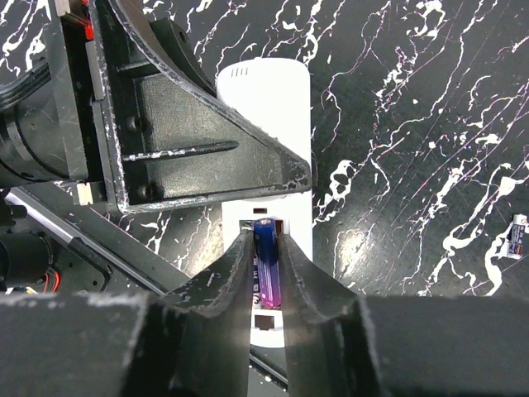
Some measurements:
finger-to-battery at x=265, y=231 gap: 6 millimeters.
